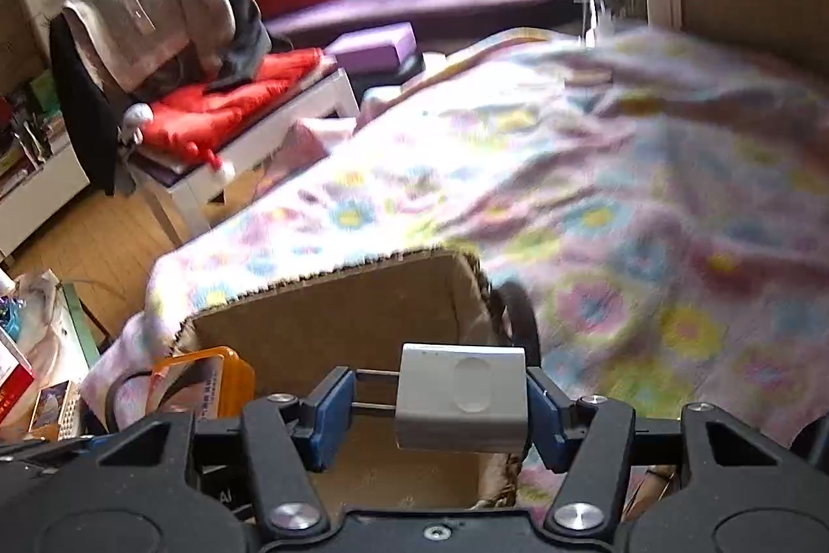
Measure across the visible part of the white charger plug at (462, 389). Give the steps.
Real span ~ 2.8 cm
Edge pixels: (460, 452), (464, 346)
Span in pixels = sqrt((464 - 460)**2 + (452 - 346)**2) = 106 px
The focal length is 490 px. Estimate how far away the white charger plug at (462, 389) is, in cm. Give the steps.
Distance from the camera = focal length * real span / span in pixels = 490 * 2.8 / 106 = 12.9 cm
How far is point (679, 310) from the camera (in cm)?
34.4
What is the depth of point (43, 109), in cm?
182.9
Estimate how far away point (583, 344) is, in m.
0.347
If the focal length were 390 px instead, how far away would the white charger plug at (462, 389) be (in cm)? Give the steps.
Distance from the camera = focal length * real span / span in pixels = 390 * 2.8 / 106 = 10.3 cm
